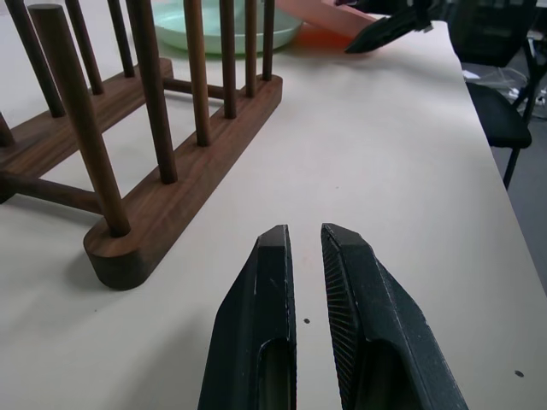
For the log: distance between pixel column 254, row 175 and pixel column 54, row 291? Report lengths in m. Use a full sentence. The distance of pixel column 254, row 175 from pixel column 54, row 291 is about 0.114 metres.
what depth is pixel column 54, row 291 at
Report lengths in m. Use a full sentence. The camera is separated from pixel column 54, row 291 by 0.132 metres.
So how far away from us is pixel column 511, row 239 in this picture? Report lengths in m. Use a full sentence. Pixel column 511, row 239 appears at a camera distance of 0.171 metres.
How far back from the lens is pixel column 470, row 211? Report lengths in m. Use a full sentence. Pixel column 470, row 211 has a depth from the camera of 0.187 metres.
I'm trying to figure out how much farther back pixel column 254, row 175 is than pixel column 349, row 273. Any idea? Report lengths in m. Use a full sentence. With pixel column 349, row 273 set to zero depth, pixel column 254, row 175 sits at 0.130 metres.
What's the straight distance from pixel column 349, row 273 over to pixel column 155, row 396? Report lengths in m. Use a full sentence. From pixel column 349, row 273 to pixel column 155, row 396 it is 0.077 metres.
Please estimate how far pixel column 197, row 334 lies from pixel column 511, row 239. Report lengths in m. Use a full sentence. The segment joining pixel column 197, row 334 and pixel column 511, row 239 has a length of 0.160 metres.
